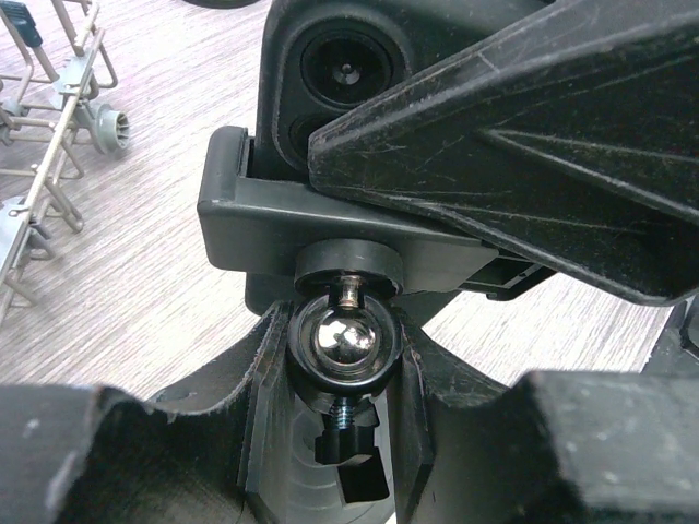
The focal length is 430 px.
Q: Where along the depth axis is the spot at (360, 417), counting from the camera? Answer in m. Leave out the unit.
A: 0.106
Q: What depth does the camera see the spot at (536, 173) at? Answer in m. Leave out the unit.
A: 0.079
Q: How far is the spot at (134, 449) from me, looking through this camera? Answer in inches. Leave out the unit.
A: 1.6
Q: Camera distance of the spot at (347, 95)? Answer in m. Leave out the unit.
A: 0.080
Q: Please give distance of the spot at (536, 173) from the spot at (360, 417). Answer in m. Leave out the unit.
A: 0.069
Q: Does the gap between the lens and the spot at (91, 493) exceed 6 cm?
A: No
